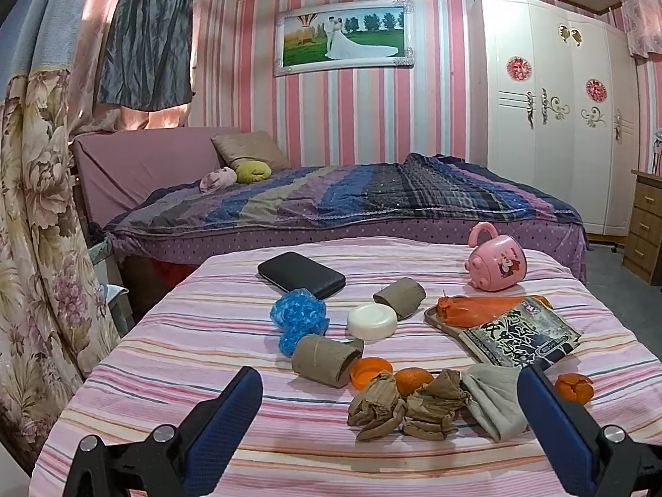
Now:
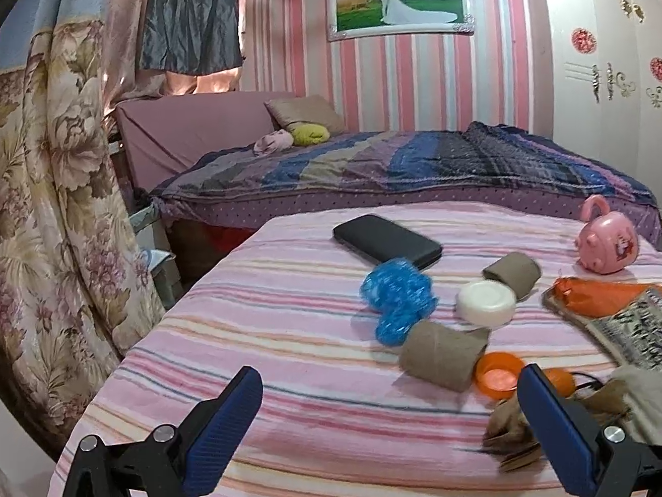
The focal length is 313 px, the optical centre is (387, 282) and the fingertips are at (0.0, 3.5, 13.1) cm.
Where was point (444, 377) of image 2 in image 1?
[322, 376]
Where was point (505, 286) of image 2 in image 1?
[389, 306]
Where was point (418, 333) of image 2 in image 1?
[304, 345]
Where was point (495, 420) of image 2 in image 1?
[352, 403]
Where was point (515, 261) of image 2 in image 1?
[401, 285]
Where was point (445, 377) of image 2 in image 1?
[323, 377]
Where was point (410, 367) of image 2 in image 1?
[300, 370]
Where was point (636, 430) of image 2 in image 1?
[481, 414]
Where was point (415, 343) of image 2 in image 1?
[301, 351]
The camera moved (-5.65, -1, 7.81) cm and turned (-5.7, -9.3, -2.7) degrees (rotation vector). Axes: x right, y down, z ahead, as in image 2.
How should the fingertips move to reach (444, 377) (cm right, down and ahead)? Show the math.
Same point in image 1: (322, 376)
Lens distortion: too large to triangulate
Estimated depth ≈ 20.5 cm
Right of the camera ≈ 3.9 cm
Down from the camera ≈ 6.5 cm
Offset = (right, down, depth) − fingertips = (3.9, 6.5, 20.5) − (0.0, 3.5, 13.1) = (3.9, 3.0, 7.4) cm
Would the fingertips close on that exact spot? no
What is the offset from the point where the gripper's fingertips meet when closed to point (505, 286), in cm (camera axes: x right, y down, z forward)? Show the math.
Same point in image 1: (389, 306)
Lens distortion: too large to triangulate
Estimated depth ≈ 30.5 cm
Right of the camera ≈ 12.2 cm
Down from the camera ≈ 0.4 cm
Offset = (right, down, depth) − fingertips = (12.2, 0.4, 30.5) − (0.0, 3.5, 13.1) = (12.2, -3.1, 17.4) cm
Would the fingertips close on that exact spot? no
